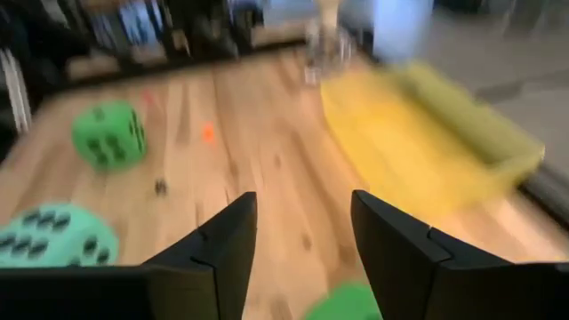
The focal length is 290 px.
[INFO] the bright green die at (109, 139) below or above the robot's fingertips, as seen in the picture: above
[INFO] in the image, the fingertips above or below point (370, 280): above
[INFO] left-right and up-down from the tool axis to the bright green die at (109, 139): 26.6 cm to the left, then 6.5 cm down
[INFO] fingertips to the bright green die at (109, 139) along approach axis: 30.8 cm
